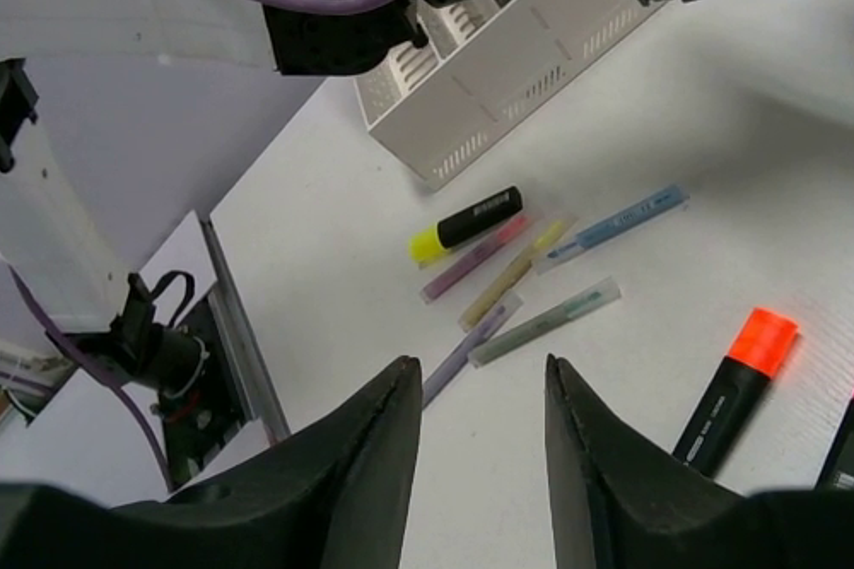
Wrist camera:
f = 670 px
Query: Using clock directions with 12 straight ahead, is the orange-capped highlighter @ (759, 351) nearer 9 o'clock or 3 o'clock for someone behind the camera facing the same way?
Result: 3 o'clock
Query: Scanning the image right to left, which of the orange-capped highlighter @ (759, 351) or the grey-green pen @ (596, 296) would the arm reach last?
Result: The grey-green pen
